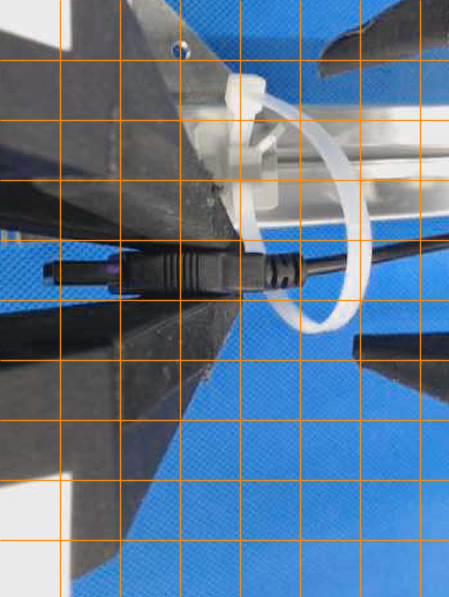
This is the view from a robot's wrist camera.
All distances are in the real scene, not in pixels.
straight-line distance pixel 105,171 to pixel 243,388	0.153 metres
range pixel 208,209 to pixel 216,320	0.019 metres
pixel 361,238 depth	0.132 metres
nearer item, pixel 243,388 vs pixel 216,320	Pixel 216,320
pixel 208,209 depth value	0.125 metres
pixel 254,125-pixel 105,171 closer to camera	Pixel 105,171
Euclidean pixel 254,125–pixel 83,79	0.114 metres
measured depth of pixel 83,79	0.071 metres
